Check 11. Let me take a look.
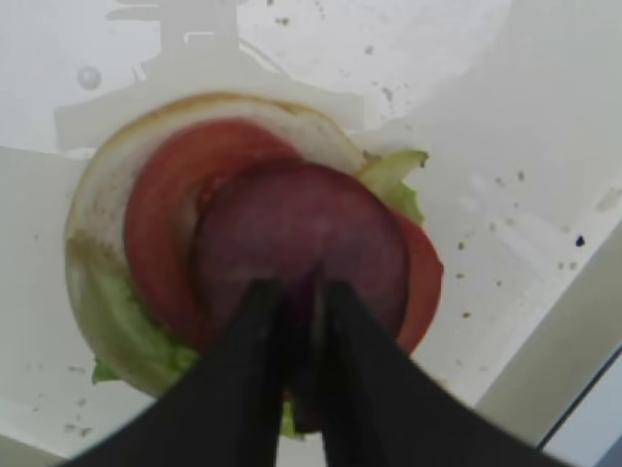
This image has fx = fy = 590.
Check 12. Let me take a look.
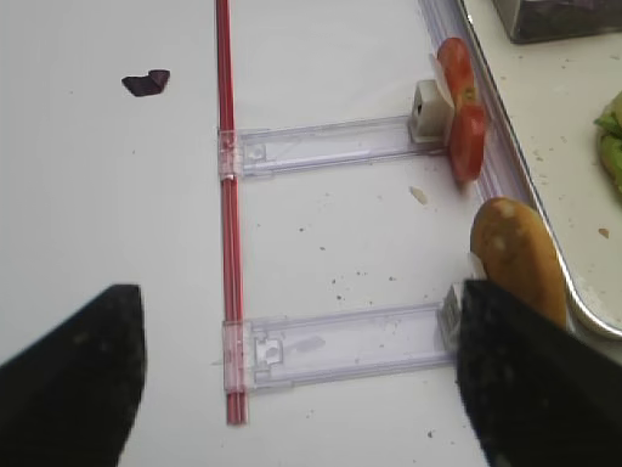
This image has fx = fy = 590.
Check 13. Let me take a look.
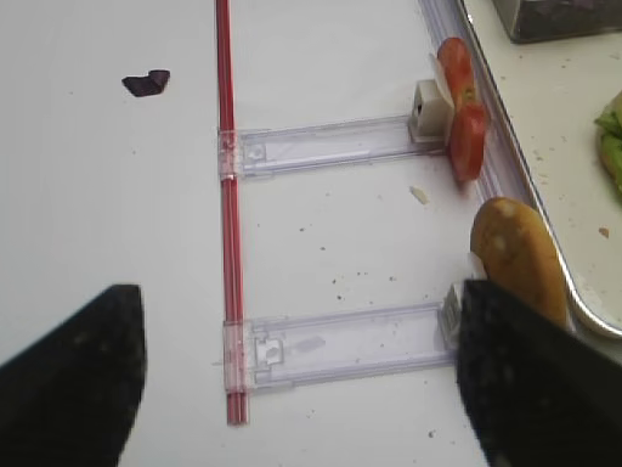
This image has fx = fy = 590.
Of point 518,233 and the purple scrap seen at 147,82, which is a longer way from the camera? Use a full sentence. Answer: From the camera's viewpoint, the farther of point 518,233 and the purple scrap seen at 147,82 is the purple scrap seen at 147,82.
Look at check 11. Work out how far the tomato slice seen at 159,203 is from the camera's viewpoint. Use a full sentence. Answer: The distance from the camera to the tomato slice seen at 159,203 comes out to 149 mm.
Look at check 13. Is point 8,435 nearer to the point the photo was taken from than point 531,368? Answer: yes
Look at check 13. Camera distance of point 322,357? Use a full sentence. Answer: The camera is separated from point 322,357 by 337 mm.
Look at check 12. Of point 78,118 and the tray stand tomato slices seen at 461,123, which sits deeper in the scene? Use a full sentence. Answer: Seen from the camera, of point 78,118 and the tray stand tomato slices seen at 461,123 the further one is point 78,118.
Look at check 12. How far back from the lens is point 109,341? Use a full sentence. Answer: Point 109,341 sits 102 mm from the camera.
